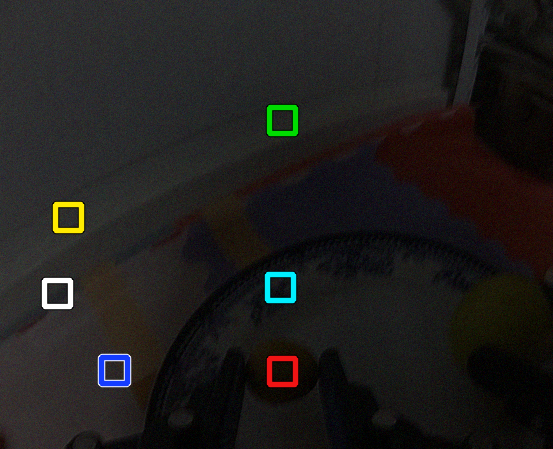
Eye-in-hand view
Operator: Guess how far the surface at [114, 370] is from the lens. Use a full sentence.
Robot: The surface at [114, 370] lies at roughly 0.141 meters from the camera.
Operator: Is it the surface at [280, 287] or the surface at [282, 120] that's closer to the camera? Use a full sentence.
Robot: Depth-wise, of the surface at [280, 287] and the surface at [282, 120], the nearer is the surface at [280, 287].
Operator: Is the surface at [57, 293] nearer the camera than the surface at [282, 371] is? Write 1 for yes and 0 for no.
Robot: 0
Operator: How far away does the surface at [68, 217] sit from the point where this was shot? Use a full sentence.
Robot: The surface at [68, 217] is at a depth of 0.160 meters.
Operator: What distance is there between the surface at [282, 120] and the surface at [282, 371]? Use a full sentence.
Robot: The distance separating the surface at [282, 120] and the surface at [282, 371] is roughly 0.176 meters.
